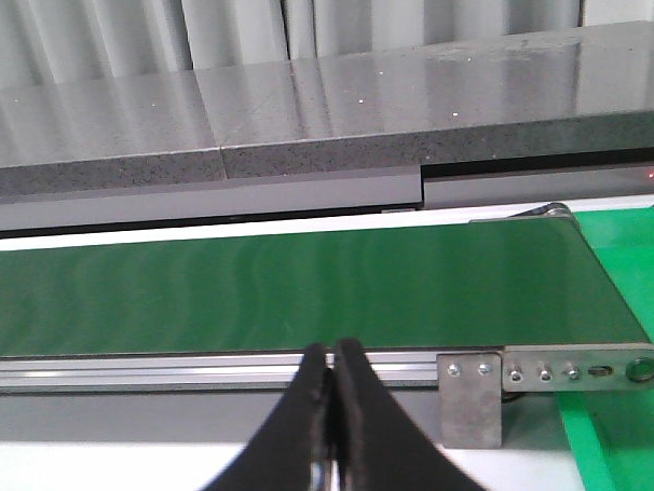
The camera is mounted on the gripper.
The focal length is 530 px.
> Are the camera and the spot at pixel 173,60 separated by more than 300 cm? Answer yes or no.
No
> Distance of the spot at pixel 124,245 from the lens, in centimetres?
About 45.7 cm
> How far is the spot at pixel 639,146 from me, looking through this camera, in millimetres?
About 540 mm
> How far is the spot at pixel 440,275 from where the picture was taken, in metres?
About 0.356 m
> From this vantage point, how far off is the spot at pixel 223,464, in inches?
About 13.0 in
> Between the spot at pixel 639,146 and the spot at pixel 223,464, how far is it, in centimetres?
About 49.3 cm
